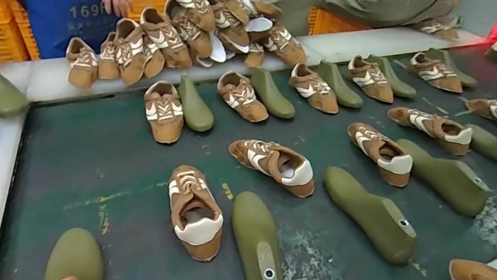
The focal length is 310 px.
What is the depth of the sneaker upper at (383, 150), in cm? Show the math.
Opposite edges: (350, 124), (408, 182)
Physical size: about 21.6 cm
Apparent size = sqrt((408 - 350)^2 + (182 - 124)^2) = 82 px
Depth = focal length * physical size / apparent size = 310 * 21.6 / 82 = 81.7 cm
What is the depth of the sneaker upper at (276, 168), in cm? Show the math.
Opposite edges: (233, 142), (314, 189)
Physical size: about 22.5 cm
Apparent size = sqrt((314 - 233)^2 + (189 - 142)^2) = 94 px
Depth = focal length * physical size / apparent size = 310 * 22.5 / 94 = 74.2 cm
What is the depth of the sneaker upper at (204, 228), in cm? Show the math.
Opposite edges: (173, 171), (215, 256)
Physical size: about 19.1 cm
Apparent size = sqrt((215 - 173)^2 + (256 - 171)^2) = 95 px
Depth = focal length * physical size / apparent size = 310 * 19.1 / 95 = 62.3 cm
